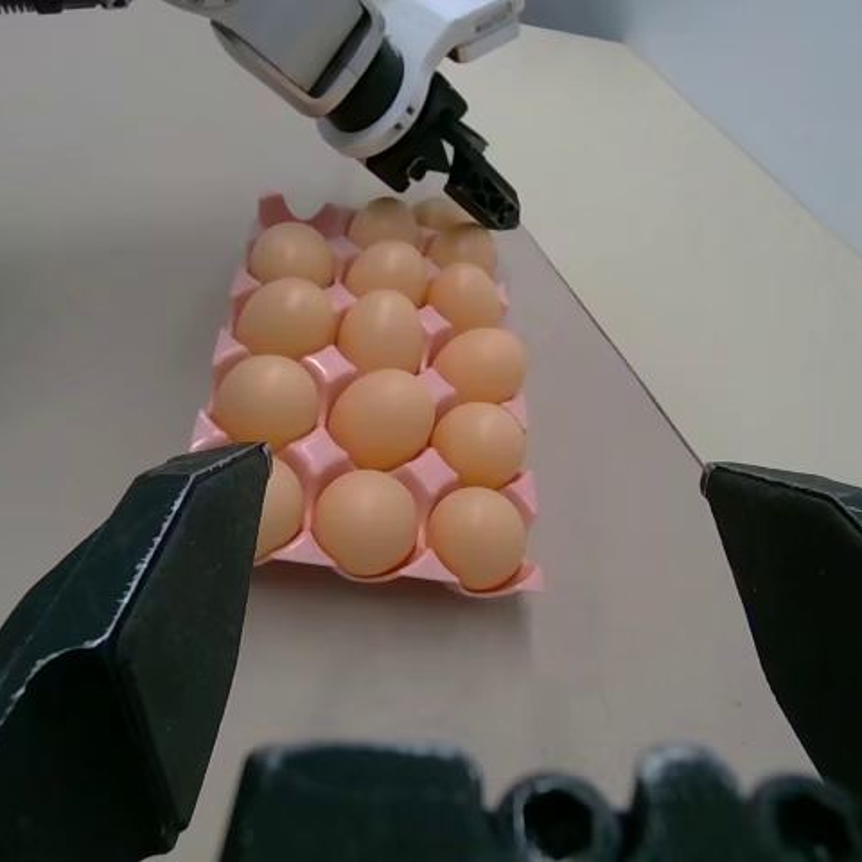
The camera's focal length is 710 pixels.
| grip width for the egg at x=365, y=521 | 39 millimeters. |
